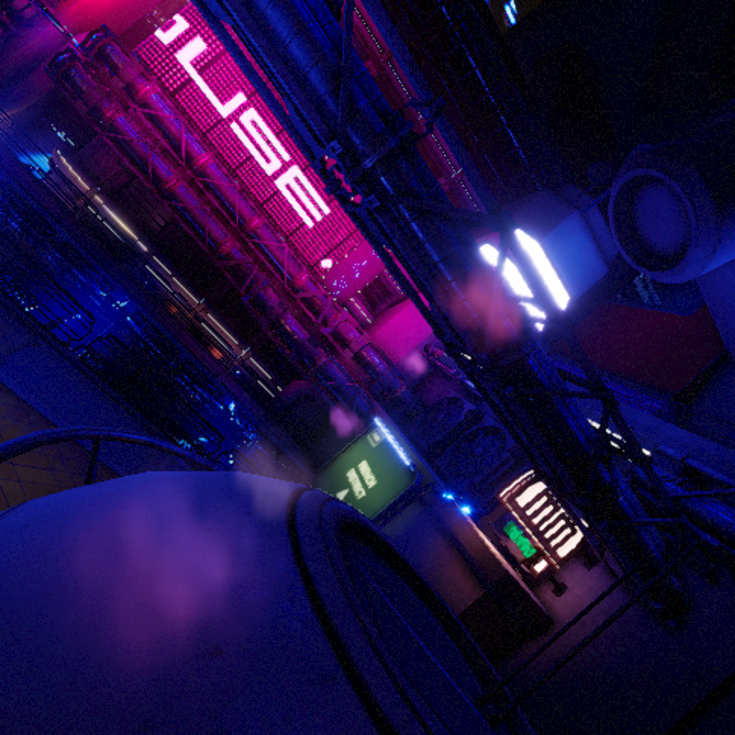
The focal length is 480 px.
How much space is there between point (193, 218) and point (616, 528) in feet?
104

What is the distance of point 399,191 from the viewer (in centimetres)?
922

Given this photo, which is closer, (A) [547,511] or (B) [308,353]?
(A) [547,511]

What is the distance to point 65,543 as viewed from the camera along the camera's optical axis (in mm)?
3330

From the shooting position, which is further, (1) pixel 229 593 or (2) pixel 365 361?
(2) pixel 365 361

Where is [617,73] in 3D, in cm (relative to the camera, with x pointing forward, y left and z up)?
(6097, -3127, 3652)

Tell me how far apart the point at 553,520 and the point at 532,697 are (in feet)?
18.8

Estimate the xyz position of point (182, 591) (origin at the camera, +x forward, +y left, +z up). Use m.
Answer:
(2.98, 1.14, -1.39)

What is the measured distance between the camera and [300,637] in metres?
2.91

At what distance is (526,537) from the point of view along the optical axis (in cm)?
1925

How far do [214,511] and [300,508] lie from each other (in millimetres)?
766

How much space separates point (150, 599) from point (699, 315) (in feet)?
126

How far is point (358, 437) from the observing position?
94.3ft

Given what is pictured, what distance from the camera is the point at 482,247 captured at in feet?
130

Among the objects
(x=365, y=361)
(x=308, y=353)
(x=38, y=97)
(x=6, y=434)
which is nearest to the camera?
(x=6, y=434)

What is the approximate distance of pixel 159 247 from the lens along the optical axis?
3686cm

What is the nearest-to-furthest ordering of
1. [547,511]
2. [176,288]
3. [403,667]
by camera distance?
[403,667]
[547,511]
[176,288]

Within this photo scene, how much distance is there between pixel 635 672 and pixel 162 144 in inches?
1561

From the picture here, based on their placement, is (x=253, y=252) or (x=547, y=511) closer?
(x=547, y=511)

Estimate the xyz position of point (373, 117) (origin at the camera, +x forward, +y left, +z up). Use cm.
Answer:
(881, -13, 442)

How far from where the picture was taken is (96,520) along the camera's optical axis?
3.61 metres

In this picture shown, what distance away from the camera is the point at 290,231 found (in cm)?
3729

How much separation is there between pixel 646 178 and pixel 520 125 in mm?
31218
